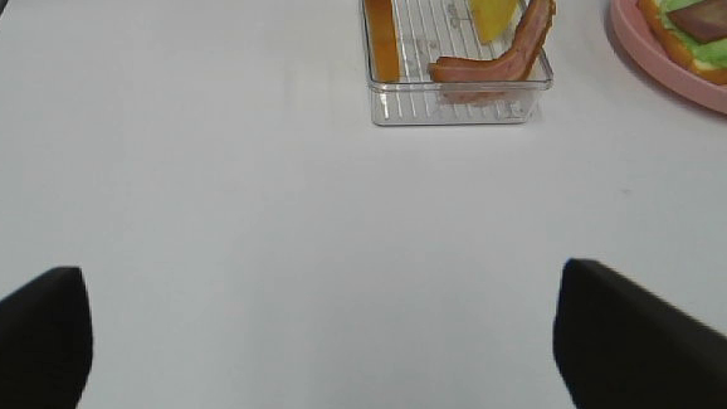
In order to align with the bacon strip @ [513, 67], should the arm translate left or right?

The bacon strip @ [513, 67]? right.

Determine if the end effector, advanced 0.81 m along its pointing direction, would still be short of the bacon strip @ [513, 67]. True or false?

false

